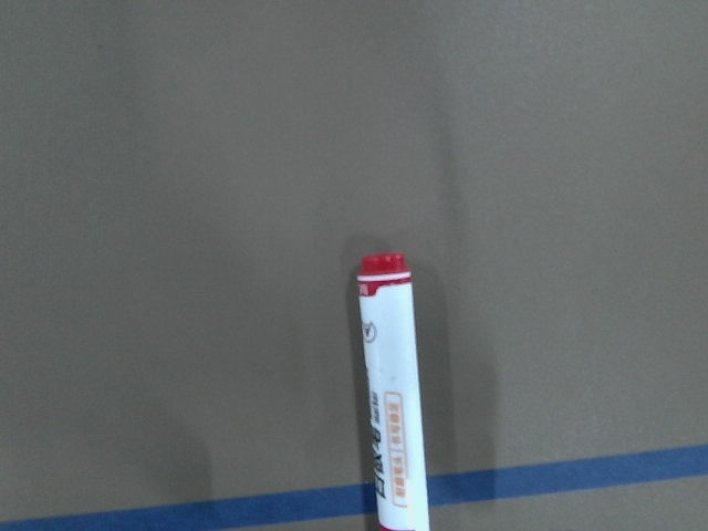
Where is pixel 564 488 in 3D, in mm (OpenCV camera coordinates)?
(66, 69, 160)

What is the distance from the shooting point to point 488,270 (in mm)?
157

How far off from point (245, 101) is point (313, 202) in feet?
0.120

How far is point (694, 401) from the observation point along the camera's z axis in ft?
0.522

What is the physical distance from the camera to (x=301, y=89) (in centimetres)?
15.3

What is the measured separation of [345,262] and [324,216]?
0.015 m

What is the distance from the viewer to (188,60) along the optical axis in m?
0.153

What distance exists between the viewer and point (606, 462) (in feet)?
0.525

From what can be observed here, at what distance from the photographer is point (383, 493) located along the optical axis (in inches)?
5.83

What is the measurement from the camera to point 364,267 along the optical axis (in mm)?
147

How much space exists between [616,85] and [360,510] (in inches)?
5.98

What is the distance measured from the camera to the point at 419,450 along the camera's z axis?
0.147 m

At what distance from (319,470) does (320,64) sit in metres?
0.124

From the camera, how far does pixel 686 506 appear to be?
0.161 m

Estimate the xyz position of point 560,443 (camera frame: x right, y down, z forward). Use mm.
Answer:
(64, 55, 159)

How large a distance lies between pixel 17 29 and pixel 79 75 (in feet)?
0.075

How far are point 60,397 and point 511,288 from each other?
0.143 m

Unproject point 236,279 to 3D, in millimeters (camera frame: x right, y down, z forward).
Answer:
(-36, 4, 156)
